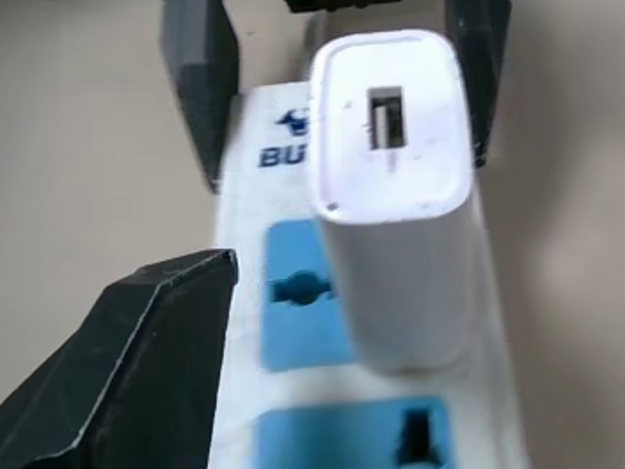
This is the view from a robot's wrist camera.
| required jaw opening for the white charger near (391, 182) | 2 cm |
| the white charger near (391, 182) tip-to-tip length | 6 cm |
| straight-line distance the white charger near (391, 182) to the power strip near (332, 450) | 5 cm |
